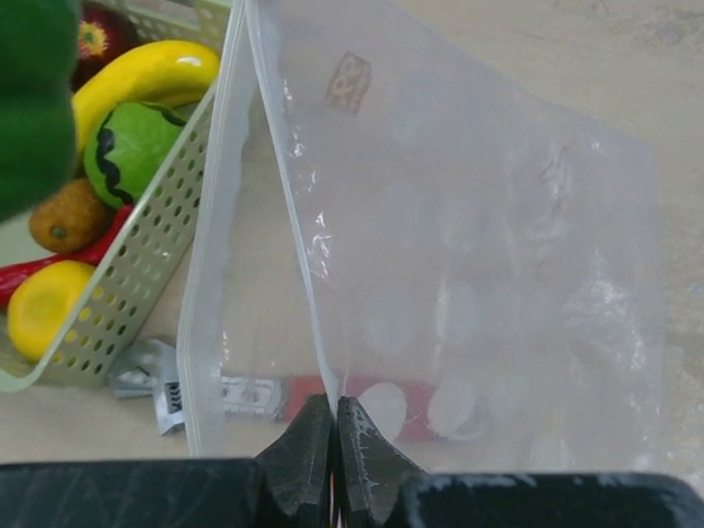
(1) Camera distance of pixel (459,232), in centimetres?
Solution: about 38.9 centimetres
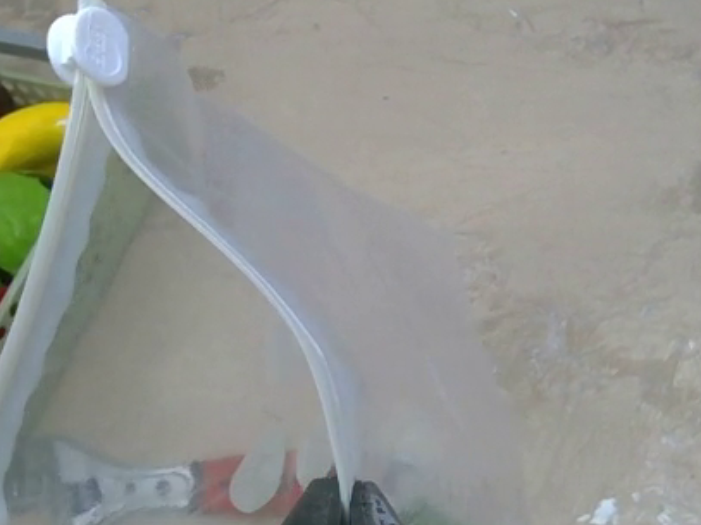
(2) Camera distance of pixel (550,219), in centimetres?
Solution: about 46.5 centimetres
